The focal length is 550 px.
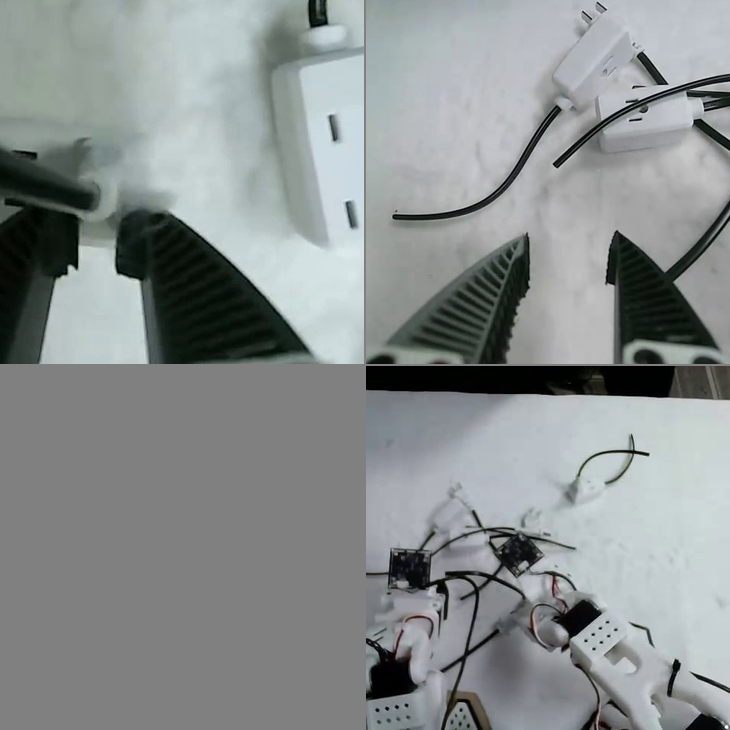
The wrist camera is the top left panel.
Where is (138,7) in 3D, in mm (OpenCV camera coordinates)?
(-12, -51, 158)

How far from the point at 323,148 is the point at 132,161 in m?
0.05

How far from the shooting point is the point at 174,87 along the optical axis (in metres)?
0.16

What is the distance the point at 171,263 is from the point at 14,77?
0.254 feet

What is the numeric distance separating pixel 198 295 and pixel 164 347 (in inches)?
0.55

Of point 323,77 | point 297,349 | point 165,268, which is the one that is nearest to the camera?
point 297,349

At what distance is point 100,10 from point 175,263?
8.2 cm

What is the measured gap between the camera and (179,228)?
0.12 m

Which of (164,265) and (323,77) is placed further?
(323,77)

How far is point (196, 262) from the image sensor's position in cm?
11.3

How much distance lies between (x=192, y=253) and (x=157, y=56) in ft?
0.22

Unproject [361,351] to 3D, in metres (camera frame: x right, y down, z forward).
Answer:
(0.051, 0.048, 0.174)

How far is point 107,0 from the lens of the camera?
157 mm

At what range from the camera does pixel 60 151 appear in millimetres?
158

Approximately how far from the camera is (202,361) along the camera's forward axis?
88 mm

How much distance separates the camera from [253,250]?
0.550ft

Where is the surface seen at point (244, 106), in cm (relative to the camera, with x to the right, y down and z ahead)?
(1.8, -2.2, 16.4)

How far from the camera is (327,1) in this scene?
0.17 meters

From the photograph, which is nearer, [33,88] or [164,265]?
[164,265]

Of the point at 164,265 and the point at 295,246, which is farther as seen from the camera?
the point at 295,246

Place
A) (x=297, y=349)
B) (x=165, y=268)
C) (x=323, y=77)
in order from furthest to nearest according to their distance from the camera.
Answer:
(x=323, y=77), (x=165, y=268), (x=297, y=349)

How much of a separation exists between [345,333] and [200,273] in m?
0.08

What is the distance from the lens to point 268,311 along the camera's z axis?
99 millimetres
